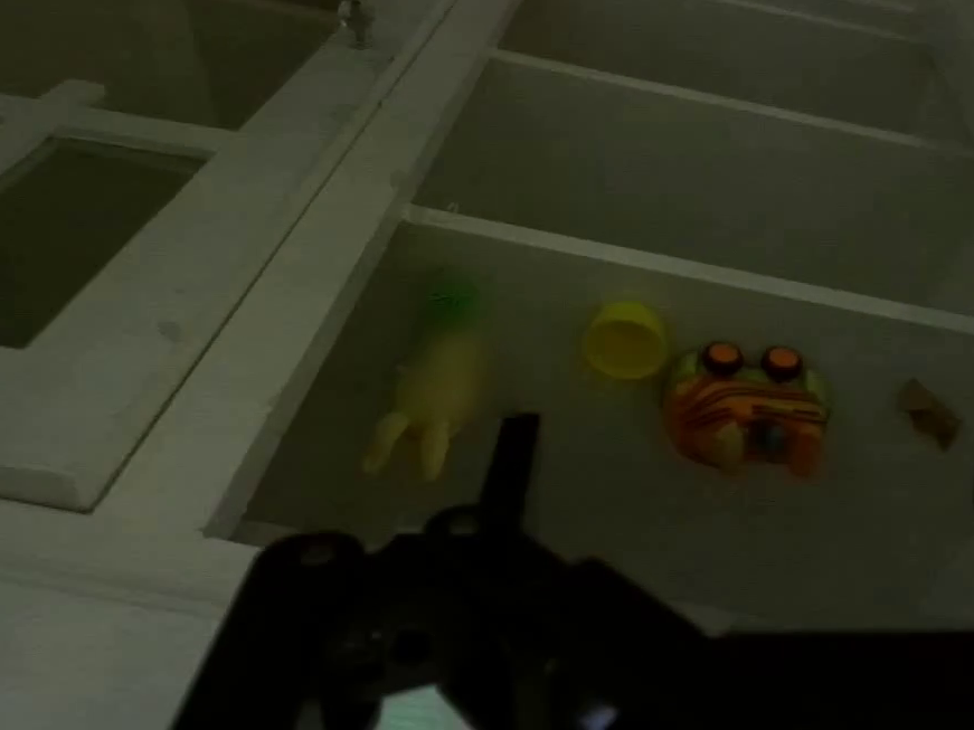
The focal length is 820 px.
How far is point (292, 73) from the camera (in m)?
0.64
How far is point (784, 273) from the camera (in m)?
0.90
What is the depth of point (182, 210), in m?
0.46
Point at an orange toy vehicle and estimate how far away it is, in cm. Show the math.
Position in the image: (745, 407)
Endpoints: (661, 399), (827, 415)
Size in pixels = sqrt((827 - 661)^2 + (415 - 399)^2) = 167 px
Actual size ≈ 12.1 cm
Depth = focal length * actual size / size in pixels = 820 * 12.1 / 167 = 59.4 cm
